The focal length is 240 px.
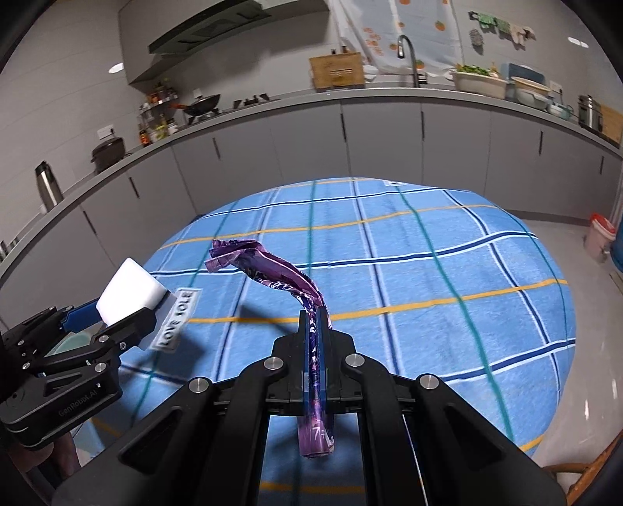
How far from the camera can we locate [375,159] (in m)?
1.233

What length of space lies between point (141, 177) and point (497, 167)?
2.209 m

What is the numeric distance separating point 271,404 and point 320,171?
1407 millimetres

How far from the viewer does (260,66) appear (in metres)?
1.419

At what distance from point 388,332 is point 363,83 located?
1.704 m

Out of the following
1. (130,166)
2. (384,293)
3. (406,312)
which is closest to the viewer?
(406,312)

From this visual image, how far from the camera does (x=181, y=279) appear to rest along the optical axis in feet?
0.987

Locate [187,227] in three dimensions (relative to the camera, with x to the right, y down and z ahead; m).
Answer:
(-0.231, -0.054, 0.418)

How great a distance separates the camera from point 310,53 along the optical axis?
1297mm

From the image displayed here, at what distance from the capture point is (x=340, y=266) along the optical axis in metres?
0.281

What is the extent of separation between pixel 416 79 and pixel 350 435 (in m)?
1.815

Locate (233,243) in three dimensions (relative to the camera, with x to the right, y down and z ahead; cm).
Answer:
(-5.7, -0.9, 17.6)

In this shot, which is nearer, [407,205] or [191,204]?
[407,205]

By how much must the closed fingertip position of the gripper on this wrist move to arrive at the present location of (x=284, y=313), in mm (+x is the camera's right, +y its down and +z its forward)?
(-26, 22, 112)

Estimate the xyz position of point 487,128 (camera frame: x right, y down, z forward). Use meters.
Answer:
(0.978, -0.696, 0.902)

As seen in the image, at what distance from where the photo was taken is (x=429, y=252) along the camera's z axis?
265mm

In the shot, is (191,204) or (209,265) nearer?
(209,265)

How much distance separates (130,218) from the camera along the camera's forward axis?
46.75 inches

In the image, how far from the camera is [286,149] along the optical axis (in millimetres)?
1314

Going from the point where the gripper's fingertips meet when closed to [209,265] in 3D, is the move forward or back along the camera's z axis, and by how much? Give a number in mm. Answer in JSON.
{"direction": "forward", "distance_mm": 47}

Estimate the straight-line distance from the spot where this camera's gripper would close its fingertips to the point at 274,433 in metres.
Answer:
0.102

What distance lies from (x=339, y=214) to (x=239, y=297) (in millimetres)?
196

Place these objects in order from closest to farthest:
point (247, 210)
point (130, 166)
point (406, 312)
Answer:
point (406, 312)
point (247, 210)
point (130, 166)

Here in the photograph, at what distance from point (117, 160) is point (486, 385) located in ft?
6.392

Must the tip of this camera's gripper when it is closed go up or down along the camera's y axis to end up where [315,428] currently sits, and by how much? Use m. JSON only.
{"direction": "down", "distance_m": 0.030}

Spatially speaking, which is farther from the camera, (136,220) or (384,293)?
(136,220)

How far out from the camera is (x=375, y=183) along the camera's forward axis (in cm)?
42.9
